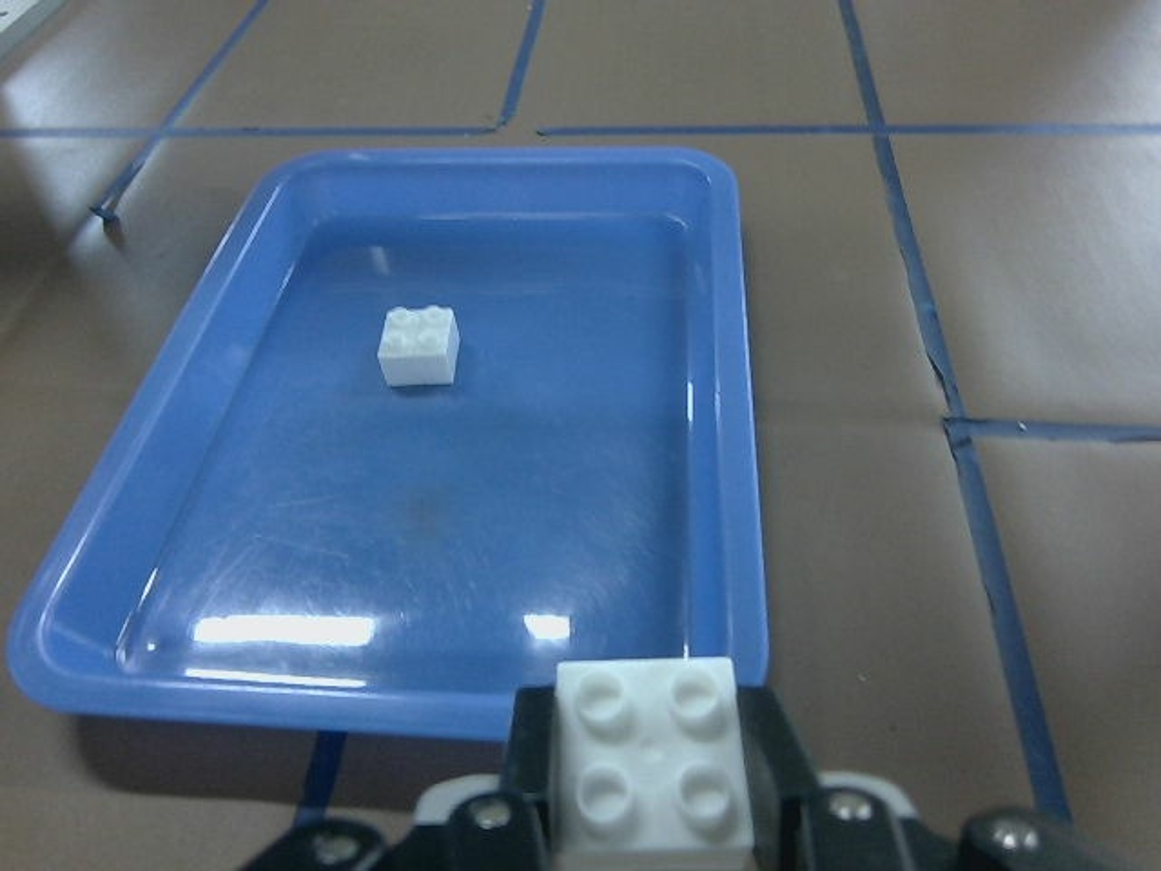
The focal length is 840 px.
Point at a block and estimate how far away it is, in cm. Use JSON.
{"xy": [421, 336], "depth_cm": 39.5}
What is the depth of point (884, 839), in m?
0.106
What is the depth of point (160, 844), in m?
0.273
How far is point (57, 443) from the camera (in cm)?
39.6
